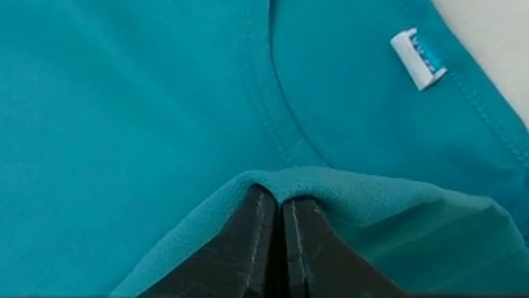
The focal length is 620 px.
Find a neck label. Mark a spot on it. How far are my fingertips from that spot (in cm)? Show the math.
Where the fingertips would meet: pixel (267, 191), depth ≈ 14.9 cm
Neck label: pixel (418, 57), depth ≈ 26.9 cm
Ahead = object depth - fingertip depth = 26.9 - 14.9 = 12.0 cm
Right of the fingertips ≈ 6.3 cm
Down from the fingertips ≈ -4.3 cm
Total distance = √(ahead² + right² + down²) = √(12.0² + 6.3² + (-4.3)²) = 14.2 cm
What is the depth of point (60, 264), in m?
0.28
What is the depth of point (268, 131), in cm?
27.9
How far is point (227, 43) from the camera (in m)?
0.29
